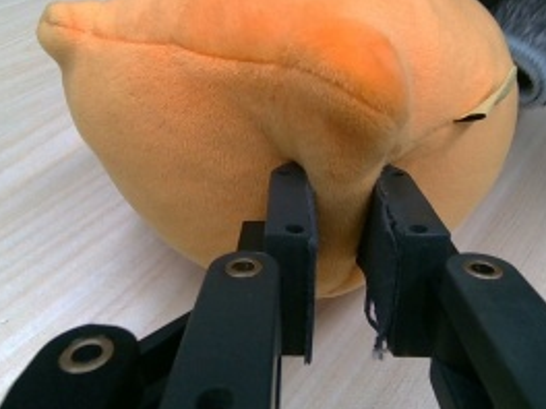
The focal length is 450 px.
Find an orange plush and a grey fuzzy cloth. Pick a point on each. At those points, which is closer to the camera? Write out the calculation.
Orange plush: pixel (296, 48), depth ~ 8.3 cm
Grey fuzzy cloth: pixel (544, 17), depth ~ 16.1 cm
Depths: 8.3 < 16.1
Closer to the camera: orange plush
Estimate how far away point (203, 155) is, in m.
0.100
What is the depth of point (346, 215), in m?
0.096
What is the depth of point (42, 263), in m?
0.164
